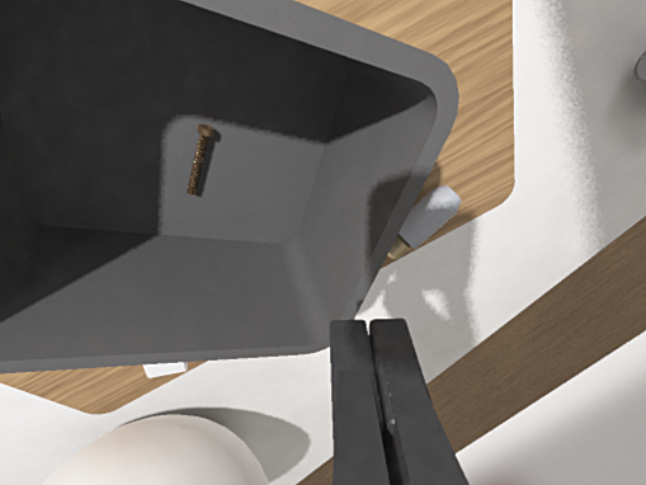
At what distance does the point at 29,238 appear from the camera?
13.1 centimetres

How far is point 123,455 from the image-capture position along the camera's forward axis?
19.6 centimetres

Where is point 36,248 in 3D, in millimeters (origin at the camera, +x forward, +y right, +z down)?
(129, -112, 2)

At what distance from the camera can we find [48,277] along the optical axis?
0.12 m

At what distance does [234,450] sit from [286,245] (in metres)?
0.15

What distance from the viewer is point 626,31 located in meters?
0.17

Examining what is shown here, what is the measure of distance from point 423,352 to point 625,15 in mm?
266

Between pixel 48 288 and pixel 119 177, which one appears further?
pixel 119 177

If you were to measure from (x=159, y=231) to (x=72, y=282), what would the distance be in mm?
43

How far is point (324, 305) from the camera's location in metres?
0.14

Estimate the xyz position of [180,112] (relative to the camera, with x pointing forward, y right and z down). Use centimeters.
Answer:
(12.9, -5.5, -5.1)

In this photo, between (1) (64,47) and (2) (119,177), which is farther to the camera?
(2) (119,177)

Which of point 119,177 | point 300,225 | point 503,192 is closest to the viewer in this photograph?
point 119,177

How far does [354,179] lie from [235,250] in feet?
0.24

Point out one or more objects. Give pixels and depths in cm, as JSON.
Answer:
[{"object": "bolt", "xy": [199, 156], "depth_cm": 13.7}, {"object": "bin", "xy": [260, 197], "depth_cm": 16.1}, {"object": "plug", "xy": [425, 219], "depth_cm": 18.2}]

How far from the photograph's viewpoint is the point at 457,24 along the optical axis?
141 mm

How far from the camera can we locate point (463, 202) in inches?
8.12

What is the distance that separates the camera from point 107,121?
12.4 centimetres
